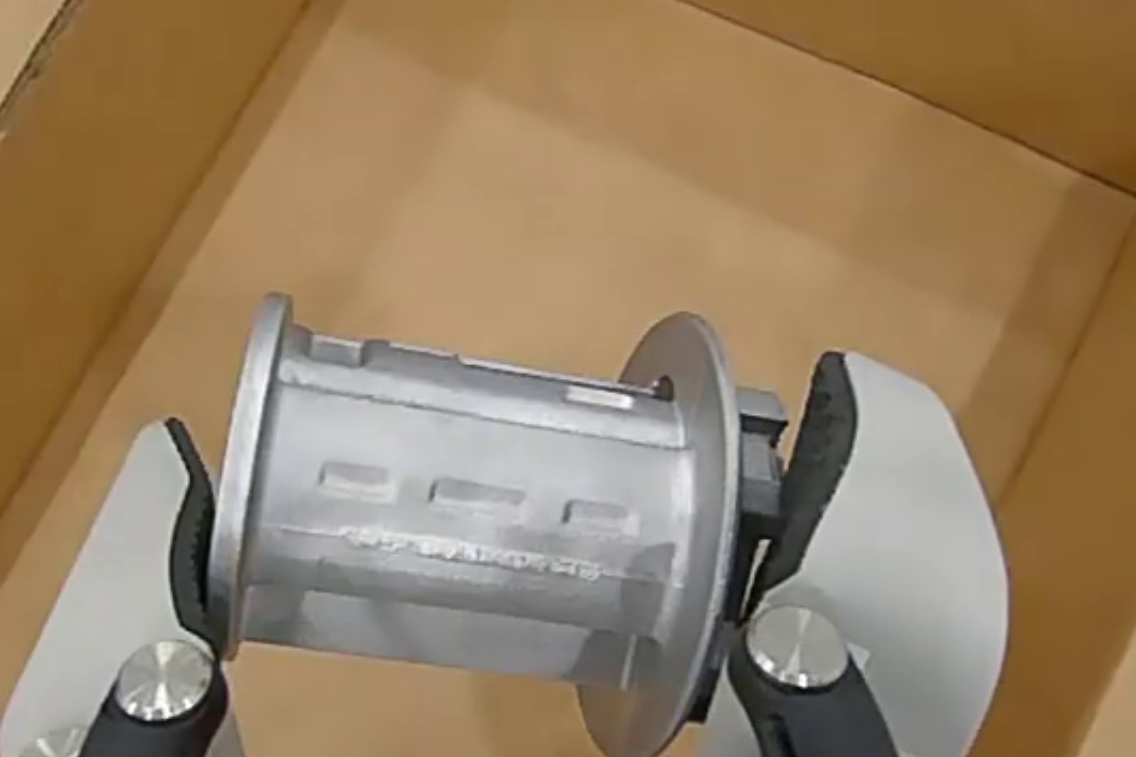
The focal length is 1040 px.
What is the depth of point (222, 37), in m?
0.240
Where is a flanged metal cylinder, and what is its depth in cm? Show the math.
Pixel: (431, 506)
Opposite edges: (219, 471), (731, 550)
Size in pixels = √((731 - 219)² + (550 - 471)²) = 518 px
Actual size ≈ 5.2 cm
Depth = focal length · actual size / size in pixels = 1040 · 5.2 / 518 = 10.4 cm
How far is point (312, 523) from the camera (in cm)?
10.7
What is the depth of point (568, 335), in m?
0.239
